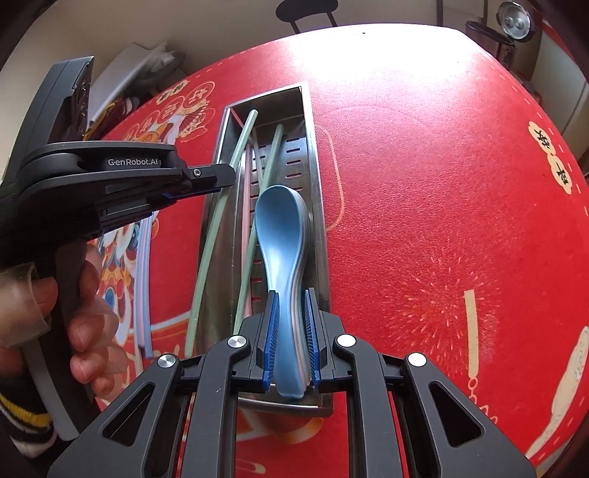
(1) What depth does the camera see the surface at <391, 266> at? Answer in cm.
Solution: Close to 15.9 cm.
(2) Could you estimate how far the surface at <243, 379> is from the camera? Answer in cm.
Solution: Maybe 6.3 cm.
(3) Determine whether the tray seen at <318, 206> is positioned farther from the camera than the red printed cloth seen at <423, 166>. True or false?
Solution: False.
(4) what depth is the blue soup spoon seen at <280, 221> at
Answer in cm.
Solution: It's 15.6 cm away.
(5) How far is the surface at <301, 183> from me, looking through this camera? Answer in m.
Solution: 0.202 m from the camera.
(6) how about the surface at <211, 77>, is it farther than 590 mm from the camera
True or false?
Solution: False.
